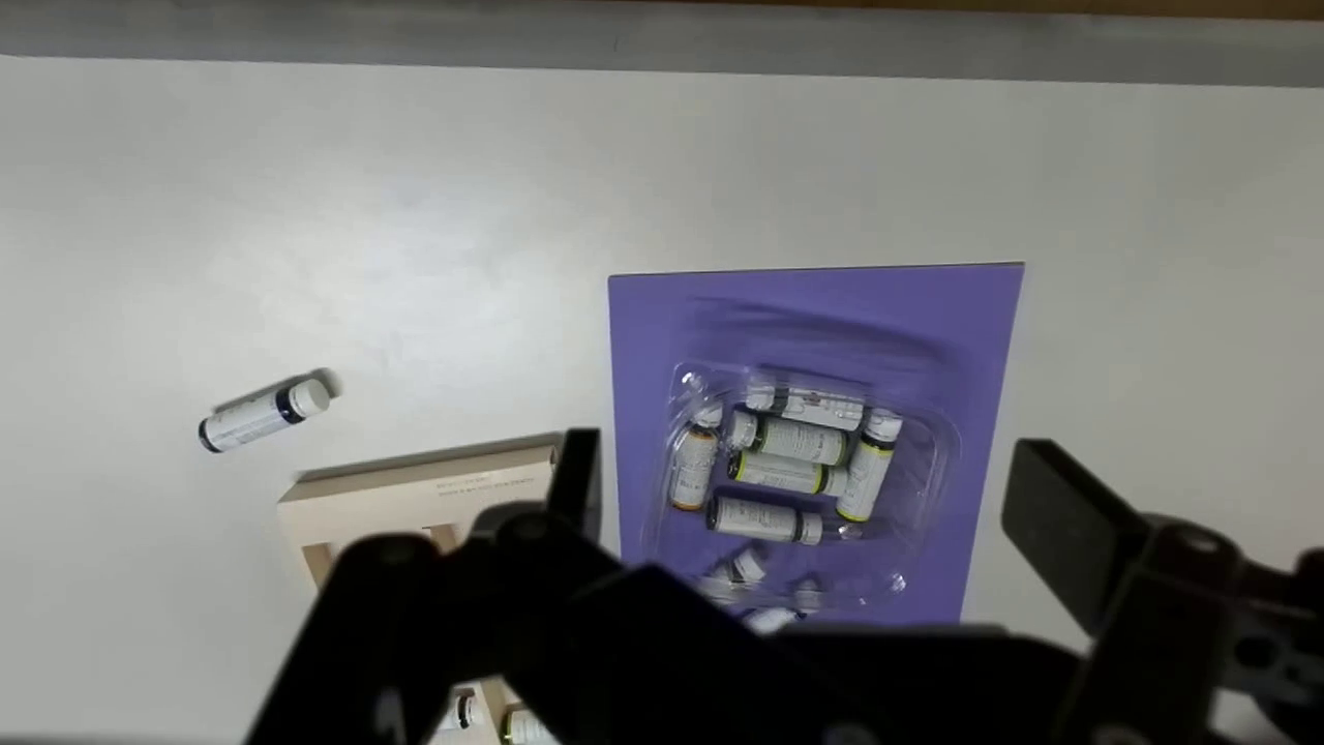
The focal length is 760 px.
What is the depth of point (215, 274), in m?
0.450
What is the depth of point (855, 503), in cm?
51.1
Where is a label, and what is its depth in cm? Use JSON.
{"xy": [696, 451], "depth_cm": 48.7}
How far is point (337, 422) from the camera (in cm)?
49.4
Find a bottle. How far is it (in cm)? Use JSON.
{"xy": [277, 410], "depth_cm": 46.7}
